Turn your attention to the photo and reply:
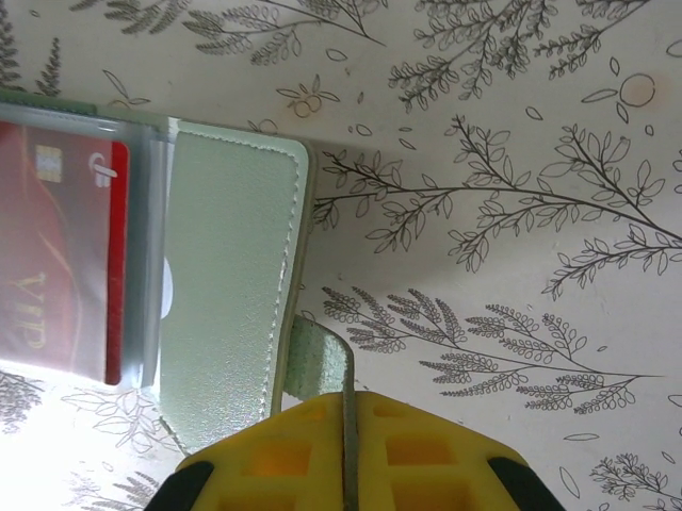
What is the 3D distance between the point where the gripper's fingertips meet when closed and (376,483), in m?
0.037

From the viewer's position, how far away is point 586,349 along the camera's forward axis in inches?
5.29

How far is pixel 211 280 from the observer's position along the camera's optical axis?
12.7cm

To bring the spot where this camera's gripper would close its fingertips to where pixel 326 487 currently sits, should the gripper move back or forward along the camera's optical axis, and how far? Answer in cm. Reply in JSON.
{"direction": "back", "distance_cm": 3.7}

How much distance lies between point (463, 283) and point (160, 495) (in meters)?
0.105

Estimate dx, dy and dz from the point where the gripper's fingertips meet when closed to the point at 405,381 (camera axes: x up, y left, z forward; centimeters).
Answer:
(-0.9, -2.0, 5.3)

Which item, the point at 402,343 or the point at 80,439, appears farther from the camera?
the point at 80,439

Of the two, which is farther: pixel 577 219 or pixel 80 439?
pixel 80 439

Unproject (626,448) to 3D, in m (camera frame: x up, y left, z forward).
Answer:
(-0.066, -0.096, 0.140)

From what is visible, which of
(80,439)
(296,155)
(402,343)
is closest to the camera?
(296,155)

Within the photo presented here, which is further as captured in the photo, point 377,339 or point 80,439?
point 80,439

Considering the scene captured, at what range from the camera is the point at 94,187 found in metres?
0.132

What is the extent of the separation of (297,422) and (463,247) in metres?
0.081

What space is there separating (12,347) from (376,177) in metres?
0.144

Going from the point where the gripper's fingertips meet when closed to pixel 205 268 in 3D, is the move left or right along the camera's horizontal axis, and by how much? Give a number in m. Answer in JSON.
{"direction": "left", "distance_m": 0.044}

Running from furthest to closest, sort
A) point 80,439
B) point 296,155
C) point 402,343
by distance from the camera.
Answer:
1. point 80,439
2. point 402,343
3. point 296,155

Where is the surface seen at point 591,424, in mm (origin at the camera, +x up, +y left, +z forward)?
(-58, -84, 140)

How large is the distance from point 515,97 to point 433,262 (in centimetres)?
5.5

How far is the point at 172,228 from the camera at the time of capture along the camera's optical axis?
0.129 metres

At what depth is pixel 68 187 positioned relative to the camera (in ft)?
0.436

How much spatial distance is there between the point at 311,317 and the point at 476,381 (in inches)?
2.40

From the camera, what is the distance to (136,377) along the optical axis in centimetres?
15.4

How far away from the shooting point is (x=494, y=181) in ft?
0.416

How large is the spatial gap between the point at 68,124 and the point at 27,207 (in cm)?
3.2

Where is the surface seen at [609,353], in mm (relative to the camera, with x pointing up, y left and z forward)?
(-32, -86, 134)

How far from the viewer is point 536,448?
0.145 m

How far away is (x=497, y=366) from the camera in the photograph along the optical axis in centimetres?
14.0
